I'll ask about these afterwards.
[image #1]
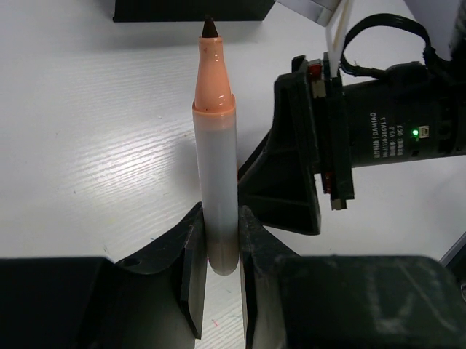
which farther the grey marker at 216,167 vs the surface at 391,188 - The surface at 391,188.
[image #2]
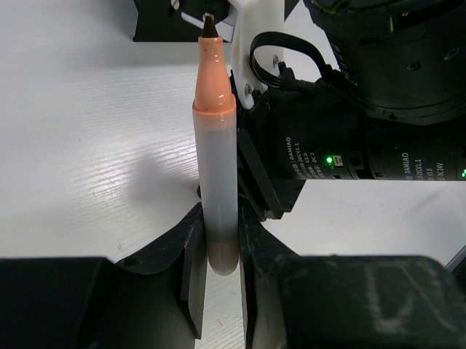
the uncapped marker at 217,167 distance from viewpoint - 9.8 centimetres.
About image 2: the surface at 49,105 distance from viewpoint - 23.8 centimetres.
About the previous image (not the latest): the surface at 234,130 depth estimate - 9.7 centimetres.
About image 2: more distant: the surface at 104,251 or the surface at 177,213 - The surface at 177,213.
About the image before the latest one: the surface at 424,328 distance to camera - 3.0 centimetres.
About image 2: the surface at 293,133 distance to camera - 16.2 centimetres.
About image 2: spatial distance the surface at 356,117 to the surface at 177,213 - 17.0 centimetres.
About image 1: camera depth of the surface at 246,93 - 31.4 centimetres.
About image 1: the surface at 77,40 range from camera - 25.0 centimetres.
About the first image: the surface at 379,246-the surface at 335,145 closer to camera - The surface at 335,145.
